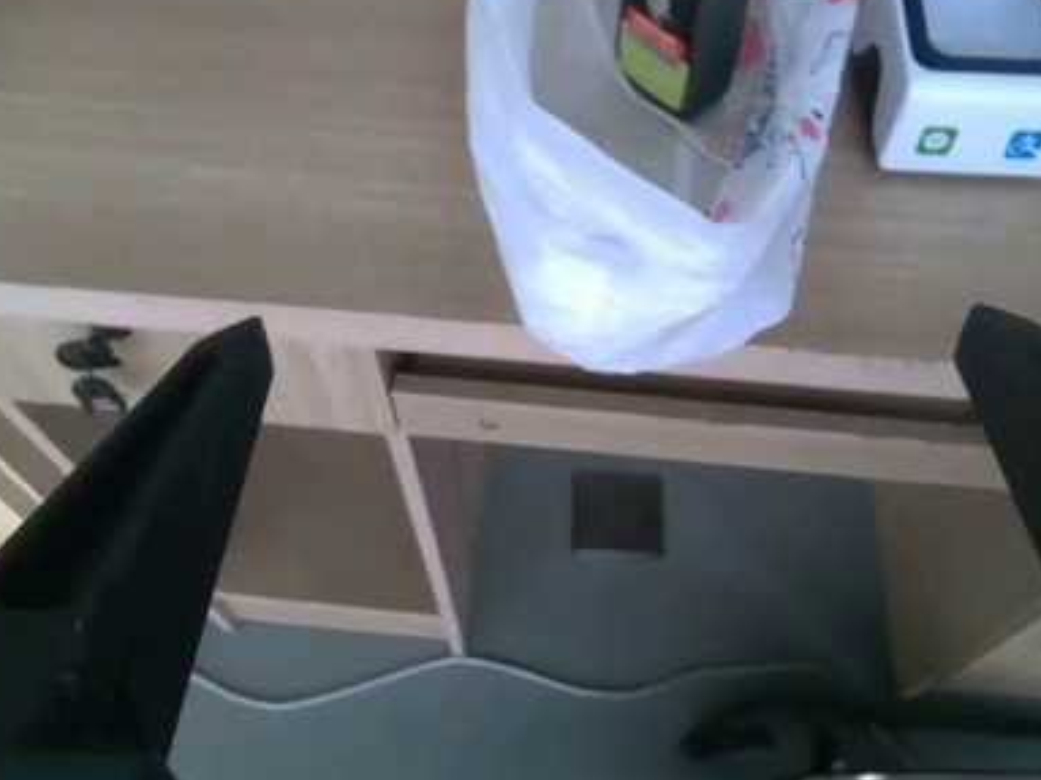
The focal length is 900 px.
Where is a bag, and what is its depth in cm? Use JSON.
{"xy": [645, 205], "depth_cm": 30.8}
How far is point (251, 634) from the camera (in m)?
1.01
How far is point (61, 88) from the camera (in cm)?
49.1
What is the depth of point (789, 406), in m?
0.50
